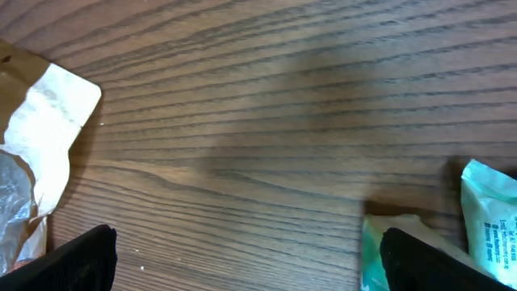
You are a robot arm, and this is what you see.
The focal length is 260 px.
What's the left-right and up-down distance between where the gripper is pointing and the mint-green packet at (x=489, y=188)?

Right: 8.8 cm, up: 1.5 cm

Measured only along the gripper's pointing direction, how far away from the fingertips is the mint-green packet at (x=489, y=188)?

1.1 cm

